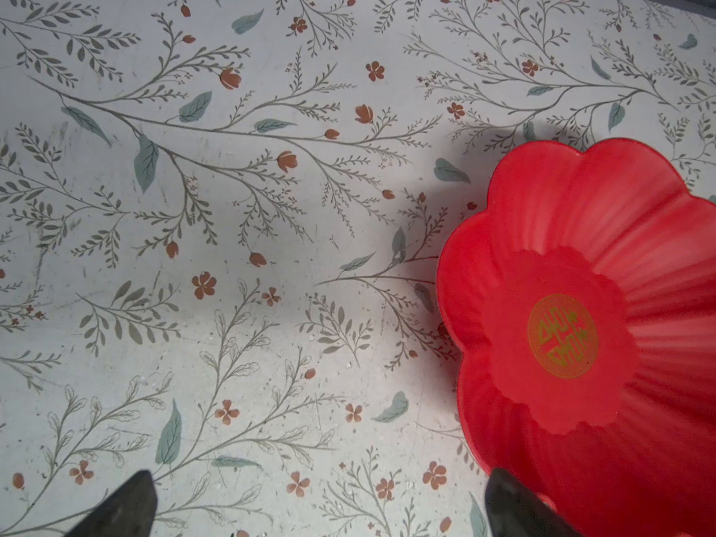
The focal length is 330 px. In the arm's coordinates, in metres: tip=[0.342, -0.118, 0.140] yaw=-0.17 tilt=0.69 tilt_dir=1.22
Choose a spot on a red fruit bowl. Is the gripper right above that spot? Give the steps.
Red fruit bowl: pixel (627, 378)
Going straight down, the gripper lands at: (286, 425)
Gap right in the picture ≈ 0.264 m
Gap up in the picture ≈ 0.025 m
Picture right, in the arm's axes = (cos(yaw), sin(yaw)) = (cos(-0.17), sin(-0.17)) = (0.986, -0.169)
Picture up, in the arm's axes = (-sin(yaw), cos(yaw)) = (0.169, 0.986)
Move = gap right · picture right + gap up · picture up = 0.264 · (0.986, -0.169) + 0.025 · (0.169, 0.986) = (0.265, -0.020) m
Target = tip + move = (0.342, -0.118) + (0.265, -0.020) = (0.607, -0.138) m
Length of the move = √(0.265² + (-0.020)²) = 0.266 m
Lined up (within 0.02 m)? 0.266 ≥ 0.02, so no
